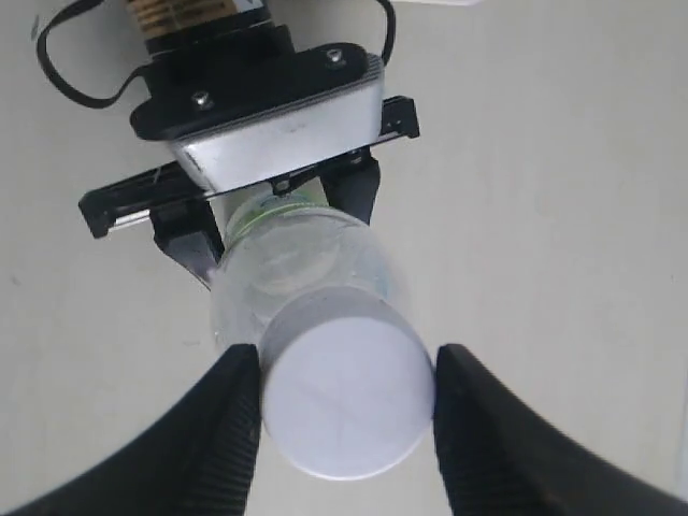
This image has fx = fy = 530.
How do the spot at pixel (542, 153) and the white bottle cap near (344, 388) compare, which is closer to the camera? white bottle cap near (344, 388)
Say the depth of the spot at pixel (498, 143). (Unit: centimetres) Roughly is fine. 37
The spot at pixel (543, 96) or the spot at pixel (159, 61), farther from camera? spot at pixel (543, 96)
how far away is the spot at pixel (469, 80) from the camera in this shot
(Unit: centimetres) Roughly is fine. 36
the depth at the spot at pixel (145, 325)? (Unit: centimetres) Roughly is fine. 32
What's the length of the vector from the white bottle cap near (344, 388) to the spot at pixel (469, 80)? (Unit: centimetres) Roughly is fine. 30
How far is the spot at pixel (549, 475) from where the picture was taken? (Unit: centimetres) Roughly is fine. 6
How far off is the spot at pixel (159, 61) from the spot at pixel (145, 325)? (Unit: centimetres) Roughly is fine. 17
